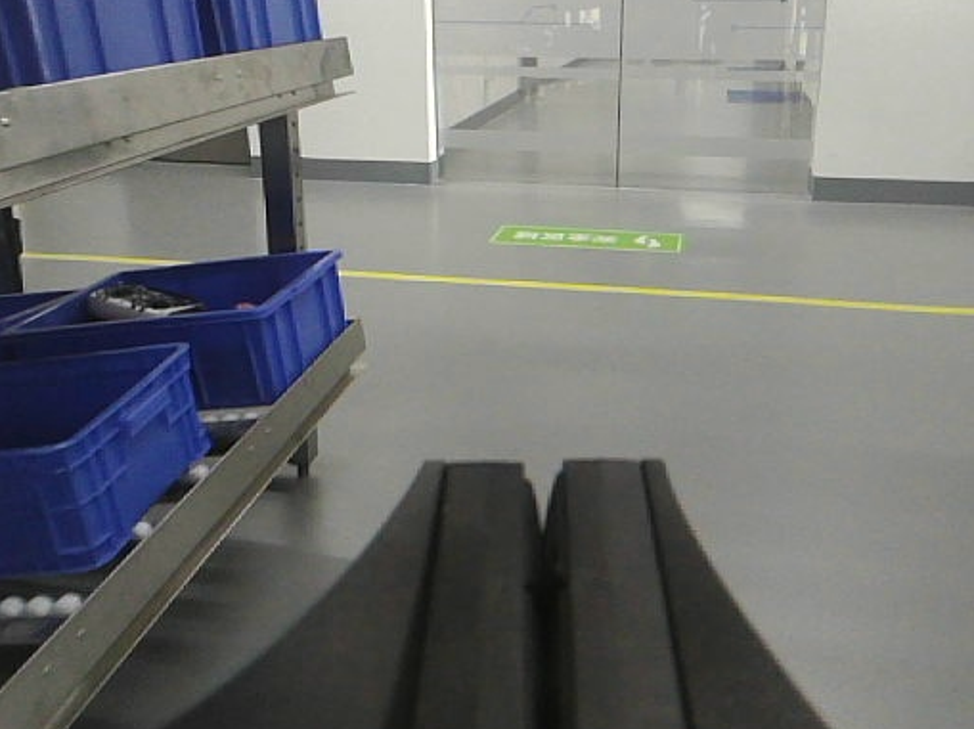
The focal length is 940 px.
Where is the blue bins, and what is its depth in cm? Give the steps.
Pixel: (203, 324)
Endpoints: (15, 355), (346, 323)
Size in the image = √((346 - 15)² + (355 - 323)²) = 333 px
True size ≈ 56.3 cm
Distance from the camera = focal length × true size / size in the image = 940 × 56.3 / 333 = 158.9 cm
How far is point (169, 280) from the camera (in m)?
1.900
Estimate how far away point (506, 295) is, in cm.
316.8
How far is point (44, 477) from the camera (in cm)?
110.0
